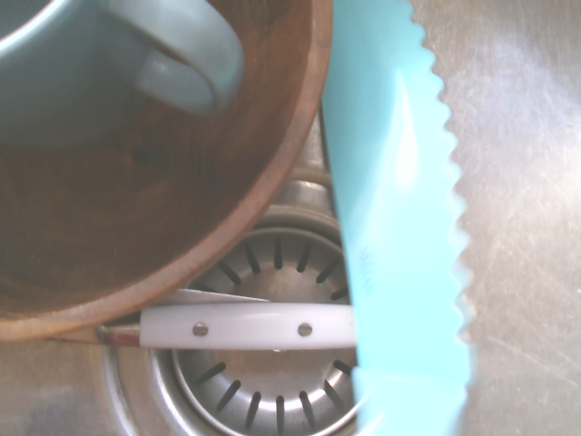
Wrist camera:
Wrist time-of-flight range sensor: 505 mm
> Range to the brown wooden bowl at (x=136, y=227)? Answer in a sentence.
The z-distance from the camera to the brown wooden bowl at (x=136, y=227) is 195 mm.
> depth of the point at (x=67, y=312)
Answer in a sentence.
Relative to the camera, the point at (x=67, y=312) sits at a depth of 144 mm.
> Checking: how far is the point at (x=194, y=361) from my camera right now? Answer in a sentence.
In camera coordinates, the point at (x=194, y=361) has a depth of 208 mm.
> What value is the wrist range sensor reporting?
505 mm
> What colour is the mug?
The mug is a muted grey-blue.
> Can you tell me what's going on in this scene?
Some kitchen items are resting in a scratched stainless steel sink. A round wooden bowl with a mug inside sits at the upper left, and a turquoise utensil with a wavy edge lies along its right side. A utensil with a riveted white handle lies across the slotted drain strainer.
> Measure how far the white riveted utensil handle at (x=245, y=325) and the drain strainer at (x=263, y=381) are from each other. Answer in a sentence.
As the crow flies, the white riveted utensil handle at (x=245, y=325) to the drain strainer at (x=263, y=381) is 33 mm.
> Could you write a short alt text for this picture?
A wooden bowl holding a mug sits in a metal sink beside a serrated turquoise utensil and a white-handled one.
